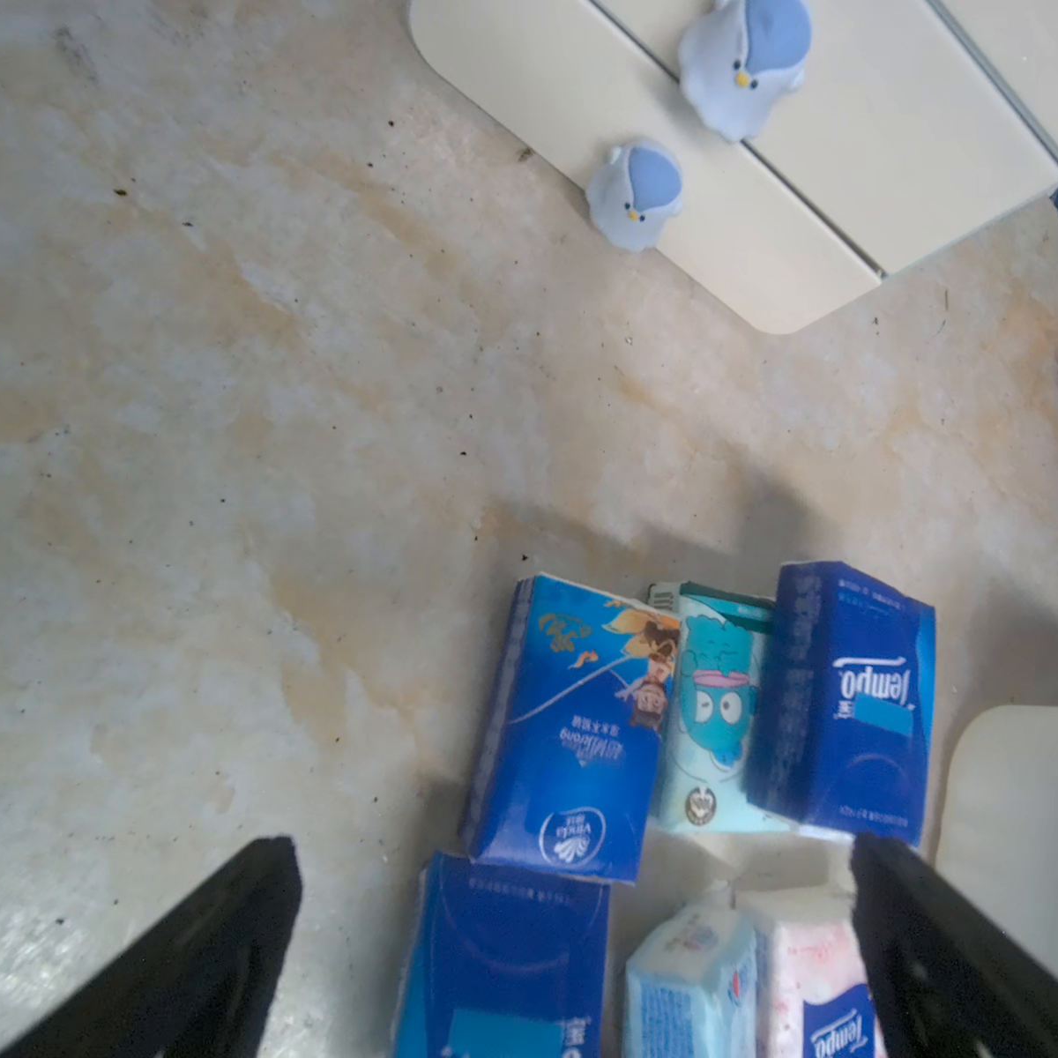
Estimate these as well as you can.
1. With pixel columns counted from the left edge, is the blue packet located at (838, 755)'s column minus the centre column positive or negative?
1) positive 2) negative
1
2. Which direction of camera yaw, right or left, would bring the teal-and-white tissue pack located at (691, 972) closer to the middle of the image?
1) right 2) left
1
